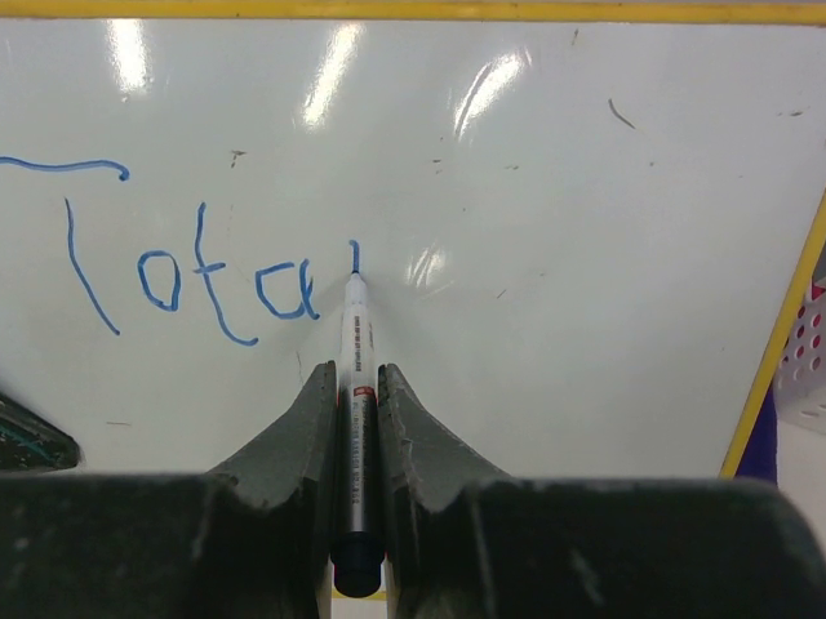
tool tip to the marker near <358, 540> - 60 mm.
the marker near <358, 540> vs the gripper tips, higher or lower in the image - Lower.
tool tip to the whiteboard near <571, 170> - 118 mm.
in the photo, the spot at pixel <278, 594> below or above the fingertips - Below.
